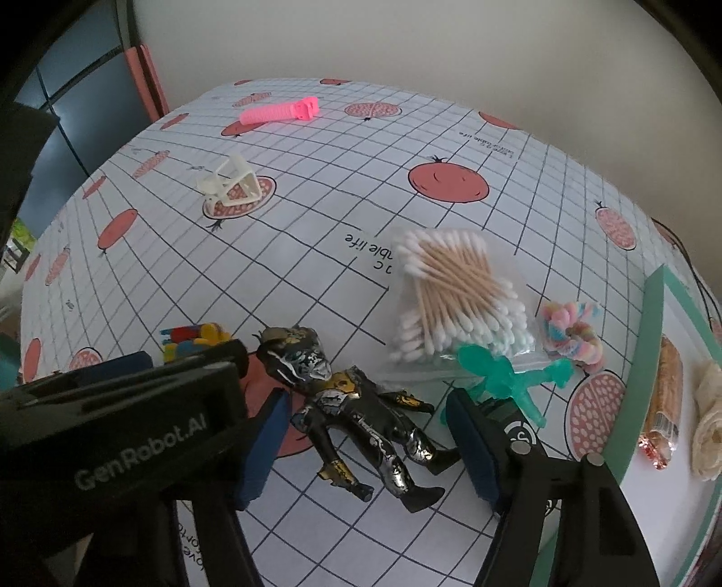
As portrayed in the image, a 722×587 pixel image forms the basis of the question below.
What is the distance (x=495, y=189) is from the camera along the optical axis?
23.7cm

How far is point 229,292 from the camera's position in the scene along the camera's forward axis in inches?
6.69

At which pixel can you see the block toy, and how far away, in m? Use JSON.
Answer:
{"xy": [194, 339], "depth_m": 0.139}

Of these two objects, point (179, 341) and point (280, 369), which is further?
point (179, 341)

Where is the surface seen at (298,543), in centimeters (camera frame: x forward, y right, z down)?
(10.4, -3.5, 11.9)

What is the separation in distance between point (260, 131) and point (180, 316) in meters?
0.266

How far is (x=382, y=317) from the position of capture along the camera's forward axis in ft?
0.548

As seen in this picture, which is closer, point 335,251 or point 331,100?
point 335,251

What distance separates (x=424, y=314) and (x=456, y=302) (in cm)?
1.8

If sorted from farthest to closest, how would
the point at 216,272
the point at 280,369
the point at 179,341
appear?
the point at 216,272 → the point at 179,341 → the point at 280,369

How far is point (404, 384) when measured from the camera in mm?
146

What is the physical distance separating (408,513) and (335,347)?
0.102 metres

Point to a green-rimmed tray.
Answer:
[654,316]

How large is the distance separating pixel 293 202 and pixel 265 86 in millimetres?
437

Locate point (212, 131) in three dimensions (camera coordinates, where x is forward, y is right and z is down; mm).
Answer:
(293, -224, -267)

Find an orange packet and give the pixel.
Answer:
[664,407]

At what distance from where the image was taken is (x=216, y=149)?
0.264 metres

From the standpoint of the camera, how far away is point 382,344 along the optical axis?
0.159m

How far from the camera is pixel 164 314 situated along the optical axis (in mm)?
160

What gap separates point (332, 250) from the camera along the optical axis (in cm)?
18.9
